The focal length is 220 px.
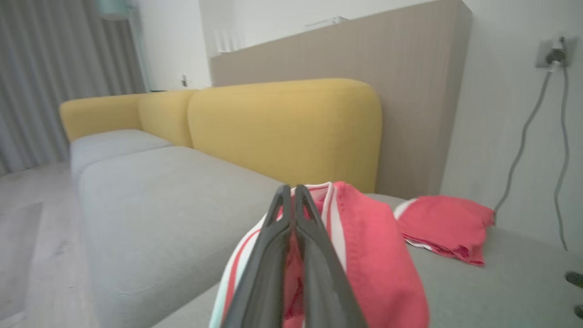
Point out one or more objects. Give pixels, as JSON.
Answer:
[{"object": "striped red cloth", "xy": [373, 255]}]

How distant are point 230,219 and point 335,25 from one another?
838mm

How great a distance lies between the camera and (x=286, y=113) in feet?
2.505

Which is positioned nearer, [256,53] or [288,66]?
[288,66]

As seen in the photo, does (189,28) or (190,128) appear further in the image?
(189,28)

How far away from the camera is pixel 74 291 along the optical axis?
0.797m

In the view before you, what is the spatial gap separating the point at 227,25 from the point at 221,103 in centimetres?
97.1

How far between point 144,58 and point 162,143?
1984mm

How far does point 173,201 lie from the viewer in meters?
0.636

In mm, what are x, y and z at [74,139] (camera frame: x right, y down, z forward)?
(-1978, -315, 1944)

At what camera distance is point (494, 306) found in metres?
0.283

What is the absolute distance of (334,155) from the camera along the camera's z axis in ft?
2.243

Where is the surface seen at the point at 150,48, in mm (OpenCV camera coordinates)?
(-1575, -1408, 2411)

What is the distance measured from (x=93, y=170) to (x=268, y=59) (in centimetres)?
100.9

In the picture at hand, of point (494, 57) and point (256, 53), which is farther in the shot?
point (256, 53)

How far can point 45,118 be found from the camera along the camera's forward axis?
233.5cm

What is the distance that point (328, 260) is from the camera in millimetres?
65

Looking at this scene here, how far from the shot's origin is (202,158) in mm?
1051
